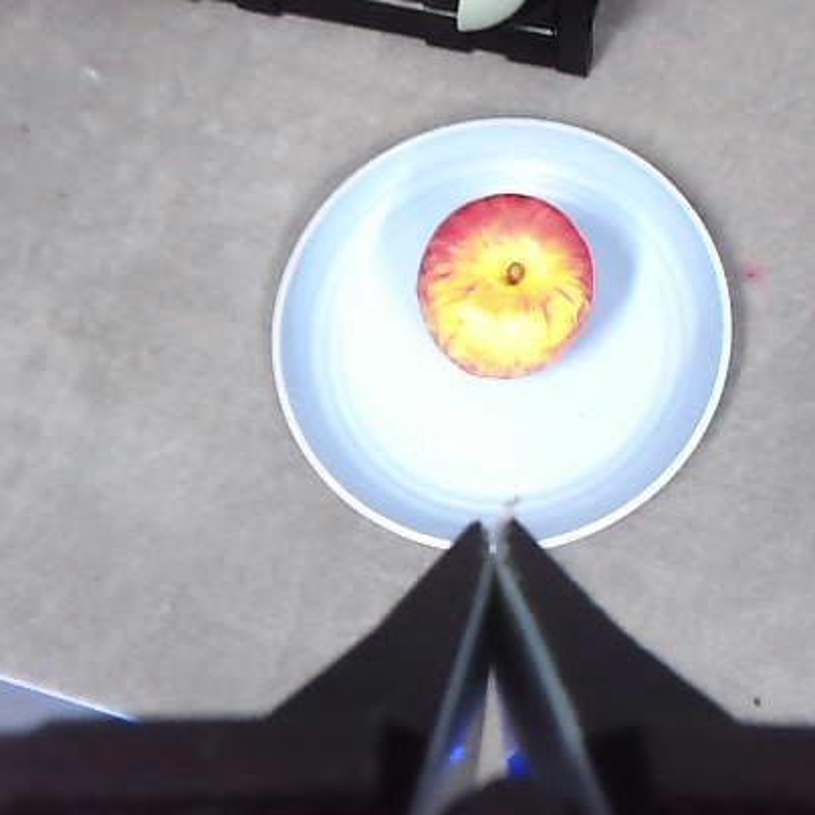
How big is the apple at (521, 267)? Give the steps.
Physical span: about 7.2 cm
Edge pixels: (441, 348), (569, 220)
Span in the image = sqrt((569 - 441)^2 + (348 - 220)^2) = 181 px
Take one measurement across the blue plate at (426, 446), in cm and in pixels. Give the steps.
Physical span: about 19.7 cm
Edge pixels: (273, 332), (729, 332)
Span in the image = 729 - 273 = 456 px
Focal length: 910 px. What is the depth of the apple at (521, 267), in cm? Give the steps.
Depth = focal length * physical span / span in the image = 910 * 7.2 / 181 = 36.2 cm
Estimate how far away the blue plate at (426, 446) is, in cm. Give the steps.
Depth = focal length * physical span / span in the image = 910 * 19.7 / 456 = 39.3 cm
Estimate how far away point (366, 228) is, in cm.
42.7
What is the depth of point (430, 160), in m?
0.426
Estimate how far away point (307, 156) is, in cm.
45.4
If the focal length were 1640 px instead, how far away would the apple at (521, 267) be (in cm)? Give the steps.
Depth = focal length * physical span / span in the image = 1640 * 7.2 / 181 = 65.2 cm
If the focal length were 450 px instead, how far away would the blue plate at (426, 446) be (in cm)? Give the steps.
Depth = focal length * physical span / span in the image = 450 * 19.7 / 456 = 19.4 cm
